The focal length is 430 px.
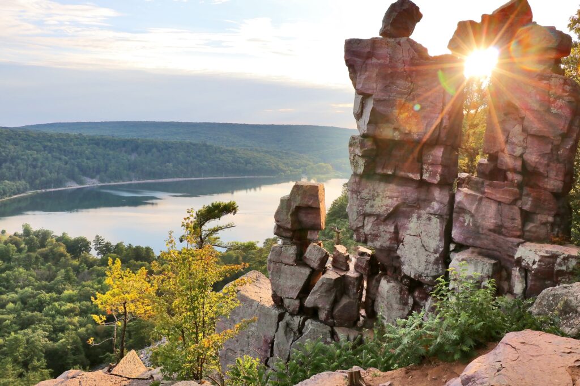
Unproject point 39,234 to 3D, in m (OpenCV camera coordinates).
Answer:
(-39.64, 6.54, 68.25)

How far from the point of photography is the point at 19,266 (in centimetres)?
5694

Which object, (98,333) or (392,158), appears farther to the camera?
(98,333)

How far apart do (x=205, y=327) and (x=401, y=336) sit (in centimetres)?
548

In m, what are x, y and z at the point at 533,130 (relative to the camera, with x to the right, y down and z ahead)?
(7.20, -1.86, 12.77)

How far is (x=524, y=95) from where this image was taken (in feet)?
42.3

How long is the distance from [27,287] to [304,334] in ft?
144

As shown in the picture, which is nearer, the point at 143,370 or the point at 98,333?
the point at 143,370

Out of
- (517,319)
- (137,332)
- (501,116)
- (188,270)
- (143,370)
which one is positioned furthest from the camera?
(137,332)

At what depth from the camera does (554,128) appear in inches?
490

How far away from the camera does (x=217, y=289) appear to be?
44.8 m

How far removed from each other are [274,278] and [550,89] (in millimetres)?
11594

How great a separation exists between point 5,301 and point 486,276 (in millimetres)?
48286

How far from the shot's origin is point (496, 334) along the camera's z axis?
8242 mm

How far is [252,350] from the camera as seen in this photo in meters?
17.4

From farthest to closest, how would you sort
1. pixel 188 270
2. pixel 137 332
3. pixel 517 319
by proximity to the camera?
pixel 137 332
pixel 188 270
pixel 517 319

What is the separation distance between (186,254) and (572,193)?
460 inches

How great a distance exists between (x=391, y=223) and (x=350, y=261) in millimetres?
3138

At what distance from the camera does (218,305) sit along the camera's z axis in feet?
39.9

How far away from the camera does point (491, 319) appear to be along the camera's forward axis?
325 inches

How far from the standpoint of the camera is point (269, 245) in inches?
1863

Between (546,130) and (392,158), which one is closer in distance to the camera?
(546,130)

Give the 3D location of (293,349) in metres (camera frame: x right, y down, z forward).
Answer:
(0.11, 5.62, 15.52)
